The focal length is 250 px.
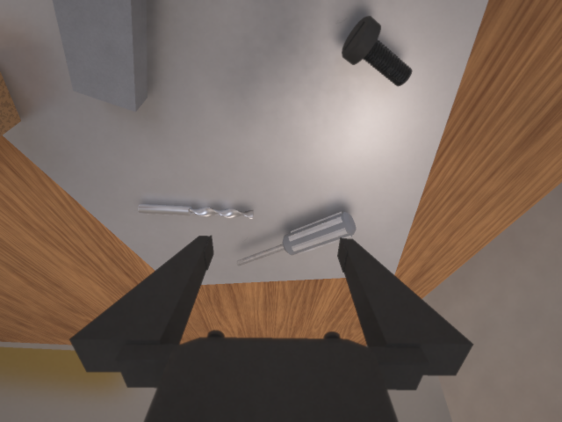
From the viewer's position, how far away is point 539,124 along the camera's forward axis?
15.9 centimetres

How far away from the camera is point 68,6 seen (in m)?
0.107

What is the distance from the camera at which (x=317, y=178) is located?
19.8cm

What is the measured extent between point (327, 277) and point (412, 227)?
0.126 m

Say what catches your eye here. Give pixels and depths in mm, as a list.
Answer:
- screwdriver (311, 236): 227 mm
- bolt (377, 52): 120 mm

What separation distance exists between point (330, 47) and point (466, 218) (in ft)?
0.641

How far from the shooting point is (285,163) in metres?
0.189

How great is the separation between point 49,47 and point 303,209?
19.0 cm

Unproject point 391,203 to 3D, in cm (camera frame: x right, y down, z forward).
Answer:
(9.4, -0.6, 21.7)

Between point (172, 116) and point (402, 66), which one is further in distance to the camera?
point (172, 116)

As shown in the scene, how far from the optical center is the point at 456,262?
287 mm

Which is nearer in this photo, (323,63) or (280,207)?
(323,63)

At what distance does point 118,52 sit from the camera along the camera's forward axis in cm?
12.0

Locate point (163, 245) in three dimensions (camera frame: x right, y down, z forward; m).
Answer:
(-0.129, 0.038, 0.279)

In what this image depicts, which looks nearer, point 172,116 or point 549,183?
point 172,116

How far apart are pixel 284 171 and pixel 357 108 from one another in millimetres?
67

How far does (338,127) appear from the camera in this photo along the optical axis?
16.5 centimetres

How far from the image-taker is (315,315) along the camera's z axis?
0.430 m
